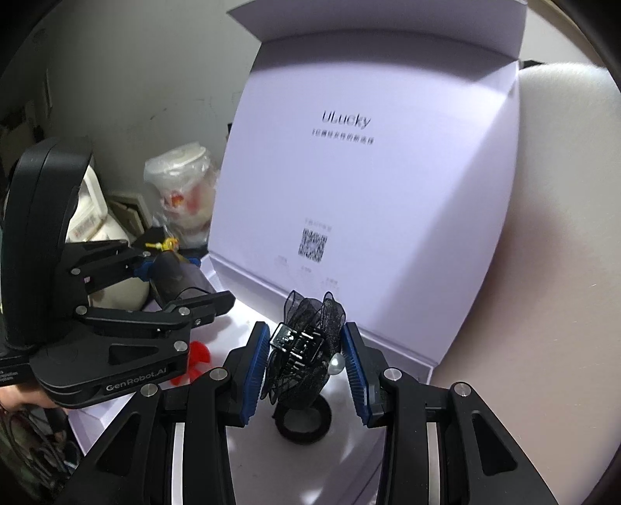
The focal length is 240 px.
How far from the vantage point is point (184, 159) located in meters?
0.250

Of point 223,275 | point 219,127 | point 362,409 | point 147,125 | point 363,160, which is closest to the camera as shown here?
point 362,409

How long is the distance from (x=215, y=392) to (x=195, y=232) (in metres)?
0.297

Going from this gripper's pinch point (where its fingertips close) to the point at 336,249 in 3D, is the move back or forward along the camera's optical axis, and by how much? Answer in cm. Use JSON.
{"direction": "forward", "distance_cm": 2.7}

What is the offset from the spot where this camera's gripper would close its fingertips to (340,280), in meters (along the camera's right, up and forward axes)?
(0.022, 0.026, 0.029)

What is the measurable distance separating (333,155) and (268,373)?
134mm

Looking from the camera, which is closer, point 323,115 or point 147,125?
point 323,115

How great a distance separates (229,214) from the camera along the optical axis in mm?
202

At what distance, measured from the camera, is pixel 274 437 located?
0.151 meters

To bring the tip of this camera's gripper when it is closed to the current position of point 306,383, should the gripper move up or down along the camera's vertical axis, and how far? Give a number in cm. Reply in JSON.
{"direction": "down", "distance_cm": 1.8}

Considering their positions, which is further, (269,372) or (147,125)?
(147,125)

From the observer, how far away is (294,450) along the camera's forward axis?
5.65 inches

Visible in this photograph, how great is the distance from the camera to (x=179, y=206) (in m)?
0.281

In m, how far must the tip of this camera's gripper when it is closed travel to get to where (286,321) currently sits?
0.015

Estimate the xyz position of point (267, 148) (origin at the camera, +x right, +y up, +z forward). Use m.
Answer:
(-0.030, 0.091, 0.170)

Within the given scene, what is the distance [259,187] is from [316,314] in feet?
0.379

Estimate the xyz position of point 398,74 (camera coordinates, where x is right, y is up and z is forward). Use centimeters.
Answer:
(6.1, 12.5, 11.1)

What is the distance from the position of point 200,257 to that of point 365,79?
0.952ft

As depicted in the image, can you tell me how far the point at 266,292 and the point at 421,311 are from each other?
123 mm

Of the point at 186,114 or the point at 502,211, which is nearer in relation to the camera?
the point at 502,211

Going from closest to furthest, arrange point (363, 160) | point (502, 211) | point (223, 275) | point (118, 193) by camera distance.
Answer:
1. point (502, 211)
2. point (363, 160)
3. point (223, 275)
4. point (118, 193)

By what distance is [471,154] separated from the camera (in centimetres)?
10.2

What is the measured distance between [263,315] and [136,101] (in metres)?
0.706

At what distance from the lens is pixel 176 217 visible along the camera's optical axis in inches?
11.45

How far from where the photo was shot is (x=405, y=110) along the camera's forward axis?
11.6 centimetres

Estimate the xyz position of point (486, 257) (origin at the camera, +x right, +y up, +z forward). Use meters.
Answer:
(0.103, 0.004, 0.108)

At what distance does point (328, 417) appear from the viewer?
0.142 meters
